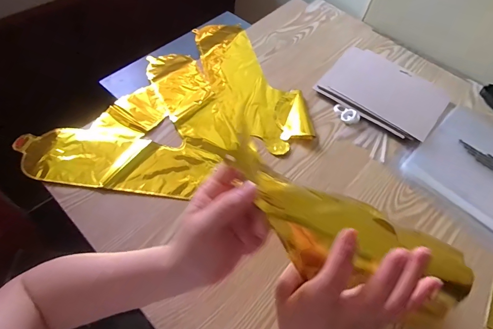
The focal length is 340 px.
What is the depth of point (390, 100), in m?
0.677
